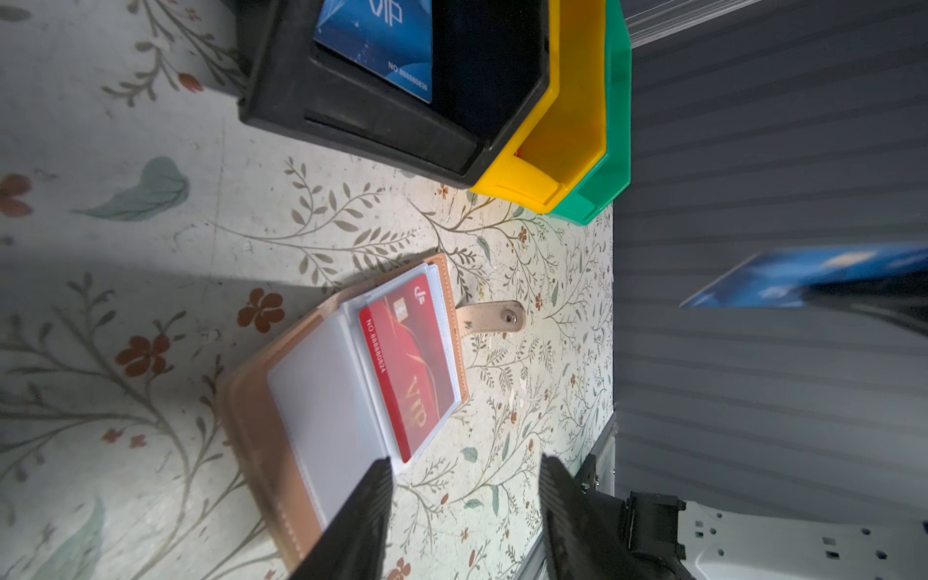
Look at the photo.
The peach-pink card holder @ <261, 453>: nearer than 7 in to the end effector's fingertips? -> yes
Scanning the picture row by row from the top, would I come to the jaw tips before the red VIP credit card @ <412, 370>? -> No.
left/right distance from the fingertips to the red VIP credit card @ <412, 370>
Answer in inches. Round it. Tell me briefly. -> Estimate: 1 in to the left.
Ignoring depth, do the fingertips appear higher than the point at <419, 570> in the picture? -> Yes.
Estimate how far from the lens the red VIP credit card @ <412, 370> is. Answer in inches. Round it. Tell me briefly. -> Estimated at 7 in.
